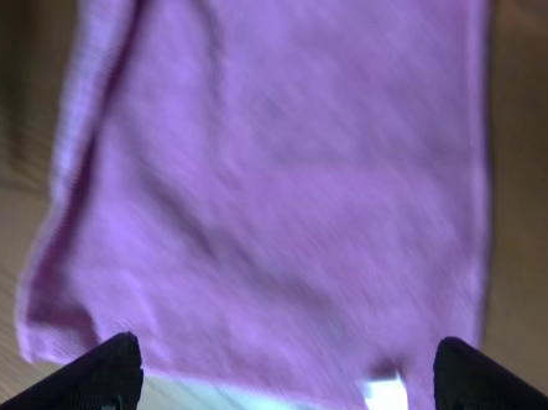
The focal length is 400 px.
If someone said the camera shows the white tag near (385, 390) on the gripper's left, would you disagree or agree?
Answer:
disagree
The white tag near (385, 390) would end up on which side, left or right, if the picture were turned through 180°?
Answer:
left
